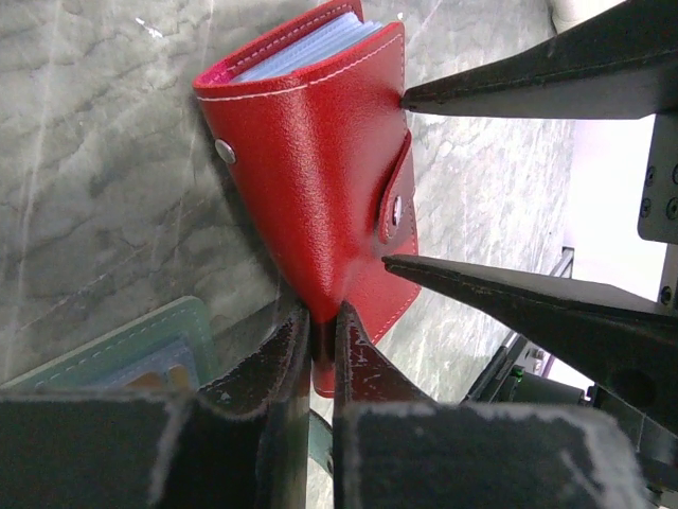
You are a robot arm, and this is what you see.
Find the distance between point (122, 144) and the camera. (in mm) Point (122, 144) sits about 106 mm away.
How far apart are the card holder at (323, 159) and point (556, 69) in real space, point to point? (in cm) Roughly 5.9 cm in a straight line.
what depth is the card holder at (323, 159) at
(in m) The card holder at (323, 159) sits about 0.114 m away.
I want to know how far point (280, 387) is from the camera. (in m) 0.080 m, roughly.
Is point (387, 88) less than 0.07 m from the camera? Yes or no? no
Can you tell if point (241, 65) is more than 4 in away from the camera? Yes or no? yes
